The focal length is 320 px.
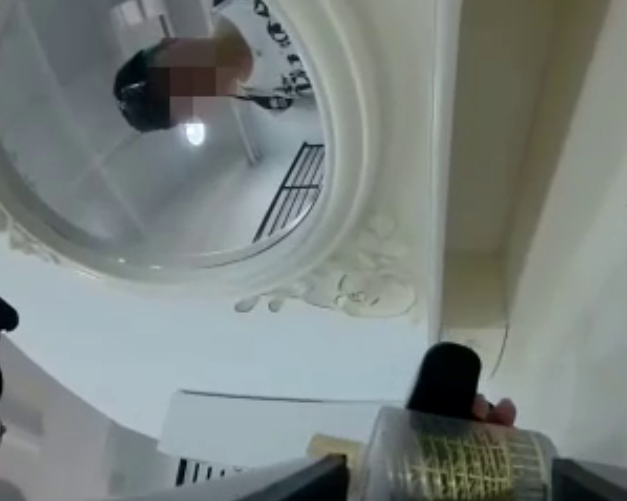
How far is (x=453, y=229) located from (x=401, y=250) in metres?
0.082

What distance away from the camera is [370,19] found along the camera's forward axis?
0.224 m

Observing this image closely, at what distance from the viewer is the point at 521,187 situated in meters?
0.253

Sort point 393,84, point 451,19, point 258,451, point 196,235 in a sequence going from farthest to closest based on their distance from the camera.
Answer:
1. point 258,451
2. point 196,235
3. point 393,84
4. point 451,19

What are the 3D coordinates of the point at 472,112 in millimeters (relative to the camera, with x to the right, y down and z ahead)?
(124, -122, 238)

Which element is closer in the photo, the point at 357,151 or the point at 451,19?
the point at 451,19

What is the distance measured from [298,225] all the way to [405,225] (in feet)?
0.465

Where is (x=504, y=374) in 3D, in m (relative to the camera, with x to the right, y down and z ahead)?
(0.226, 0.153, 0.320)

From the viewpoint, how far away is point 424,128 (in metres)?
0.274

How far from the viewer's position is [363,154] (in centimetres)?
29.7

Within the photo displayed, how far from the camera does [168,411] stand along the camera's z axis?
129.7 cm

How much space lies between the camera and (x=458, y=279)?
0.332 meters

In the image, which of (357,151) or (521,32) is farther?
(357,151)

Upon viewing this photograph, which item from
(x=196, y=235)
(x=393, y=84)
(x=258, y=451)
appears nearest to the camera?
(x=393, y=84)

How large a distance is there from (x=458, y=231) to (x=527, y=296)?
0.383 feet

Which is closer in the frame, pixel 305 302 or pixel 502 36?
pixel 502 36

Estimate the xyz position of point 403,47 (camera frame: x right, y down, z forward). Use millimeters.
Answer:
(59, -164, 232)

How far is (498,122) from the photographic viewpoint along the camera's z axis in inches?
9.26

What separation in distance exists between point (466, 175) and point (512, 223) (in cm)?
7.0

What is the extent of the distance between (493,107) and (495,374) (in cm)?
33.0

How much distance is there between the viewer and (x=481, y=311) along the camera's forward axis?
30.8 cm

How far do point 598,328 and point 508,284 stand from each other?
0.178 meters

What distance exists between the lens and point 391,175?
1.046 feet
